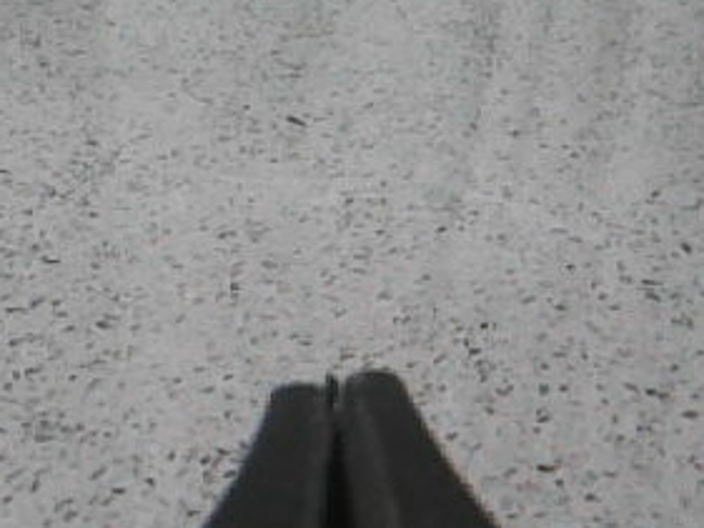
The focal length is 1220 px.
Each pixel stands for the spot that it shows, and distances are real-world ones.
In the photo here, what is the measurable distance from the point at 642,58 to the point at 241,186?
0.127m

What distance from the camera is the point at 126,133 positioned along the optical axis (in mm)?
300

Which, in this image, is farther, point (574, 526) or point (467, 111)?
point (467, 111)

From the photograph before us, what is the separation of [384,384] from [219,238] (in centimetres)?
15.6

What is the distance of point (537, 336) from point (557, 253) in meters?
0.029

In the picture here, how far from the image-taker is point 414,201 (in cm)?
27.7

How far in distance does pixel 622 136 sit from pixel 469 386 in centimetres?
10.4

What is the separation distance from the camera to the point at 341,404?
0.108m

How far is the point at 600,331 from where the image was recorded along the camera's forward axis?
9.50 inches

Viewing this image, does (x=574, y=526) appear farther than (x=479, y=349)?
No

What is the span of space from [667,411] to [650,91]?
4.89 inches

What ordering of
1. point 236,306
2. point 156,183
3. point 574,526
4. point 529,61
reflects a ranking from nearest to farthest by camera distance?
1. point 574,526
2. point 236,306
3. point 156,183
4. point 529,61

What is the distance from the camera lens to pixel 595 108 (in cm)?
31.4

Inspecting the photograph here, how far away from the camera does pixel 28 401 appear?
0.222 m

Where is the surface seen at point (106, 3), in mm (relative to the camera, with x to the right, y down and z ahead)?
(-74, -78, 364)

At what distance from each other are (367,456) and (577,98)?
0.237 m

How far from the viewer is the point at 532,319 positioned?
244mm

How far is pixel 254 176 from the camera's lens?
0.285 metres

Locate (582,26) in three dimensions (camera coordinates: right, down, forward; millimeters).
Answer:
(68, -70, 355)

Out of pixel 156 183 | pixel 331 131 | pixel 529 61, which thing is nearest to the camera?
pixel 156 183

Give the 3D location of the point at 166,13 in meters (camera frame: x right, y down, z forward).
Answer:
(-0.055, -0.074, 0.358)

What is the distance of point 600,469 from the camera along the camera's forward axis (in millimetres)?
212

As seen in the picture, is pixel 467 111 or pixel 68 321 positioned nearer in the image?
pixel 68 321
